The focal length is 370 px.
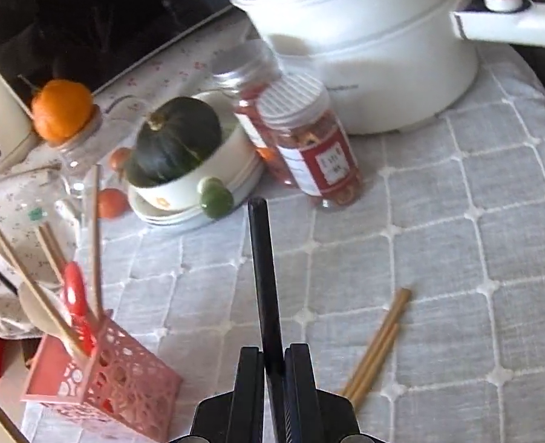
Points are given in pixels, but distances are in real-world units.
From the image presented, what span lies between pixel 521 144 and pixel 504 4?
0.427 ft

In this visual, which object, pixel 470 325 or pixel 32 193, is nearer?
pixel 470 325

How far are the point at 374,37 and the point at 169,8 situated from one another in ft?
1.148

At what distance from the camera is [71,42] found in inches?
21.64

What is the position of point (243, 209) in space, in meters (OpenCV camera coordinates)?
(-0.031, -0.013, 0.468)

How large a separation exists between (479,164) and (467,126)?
5.6 centimetres

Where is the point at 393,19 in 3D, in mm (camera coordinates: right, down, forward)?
(104, -175, 345)

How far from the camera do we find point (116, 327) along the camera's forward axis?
308 mm

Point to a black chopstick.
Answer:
(263,278)

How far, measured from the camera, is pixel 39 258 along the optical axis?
28.06 inches

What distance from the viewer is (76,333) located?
30.8 centimetres

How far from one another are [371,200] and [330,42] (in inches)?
5.83

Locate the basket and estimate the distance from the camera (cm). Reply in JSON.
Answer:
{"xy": [103, 384], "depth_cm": 28.0}

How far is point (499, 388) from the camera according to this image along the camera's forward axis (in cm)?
24.4

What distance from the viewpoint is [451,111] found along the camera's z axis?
429 millimetres

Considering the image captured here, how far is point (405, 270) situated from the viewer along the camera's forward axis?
1.110 ft

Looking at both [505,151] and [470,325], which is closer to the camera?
[470,325]

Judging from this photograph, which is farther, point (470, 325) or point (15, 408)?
point (15, 408)

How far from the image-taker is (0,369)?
965 millimetres
